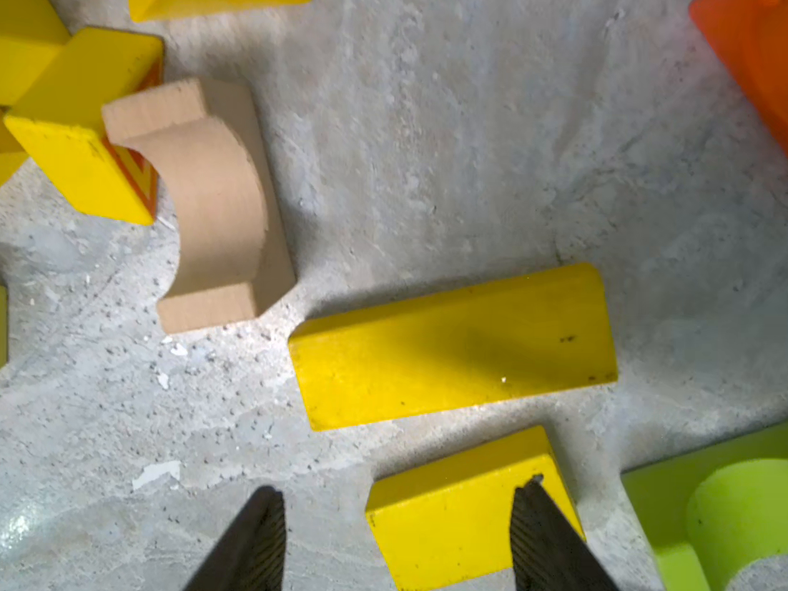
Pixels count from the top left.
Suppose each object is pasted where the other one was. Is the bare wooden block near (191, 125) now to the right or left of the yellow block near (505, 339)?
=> right
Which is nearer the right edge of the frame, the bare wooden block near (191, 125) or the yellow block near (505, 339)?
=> the yellow block
